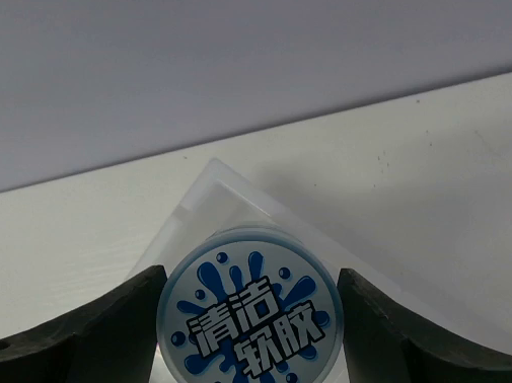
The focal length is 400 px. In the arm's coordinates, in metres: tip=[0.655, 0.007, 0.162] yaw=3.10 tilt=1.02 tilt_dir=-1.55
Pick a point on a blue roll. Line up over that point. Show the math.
Blue roll: at (252, 328)
Spot straight below the gripper: (250, 277)
Gap right in the image ≈ 0.004 m
Gap up in the image ≈ -0.016 m
Image right, in the arm's axes = (cos(yaw), sin(yaw)) = (cos(3.10), sin(3.10)) = (-0.999, 0.042)
Image up, in the arm's axes = (-sin(yaw), cos(yaw)) = (-0.042, -0.999)
Move = gap right × image right + gap up × image up = 0.004 × (-0.999, 0.042) + (-0.016) × (-0.042, -0.999) = (-0.003, 0.016) m
New position = tip + move = (0.655, 0.007) + (-0.003, 0.016) = (0.652, 0.023) m
Length of the move = √((-0.003)² + 0.016²) = 0.016 m
Lined up before the move (within 0.02 m)? 0.016 < 0.02, so yes
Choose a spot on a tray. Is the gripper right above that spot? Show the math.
Tray: at (199, 194)
Spot straight below the gripper: (250, 277)
Gap right in the image ≈ -0.037 m
Gap up in the image ≈ 0.046 m
Image right, in the arm's axes = (cos(yaw), sin(yaw)) = (cos(3.10), sin(3.10)) = (-0.999, 0.042)
Image up, in the arm's axes = (-sin(yaw), cos(yaw)) = (-0.042, -0.999)
Move = gap right × image right + gap up × image up = -0.037 × (-0.999, 0.042) + 0.046 × (-0.042, -0.999) = (0.035, -0.048) m
New position = tip + move = (0.655, 0.007) + (0.035, -0.048) = (0.690, -0.041) m
Length of the move = √(0.035² + (-0.048)²) = 0.059 m
Lined up (within 0.02 m)? 0.059 ≥ 0.02, so no
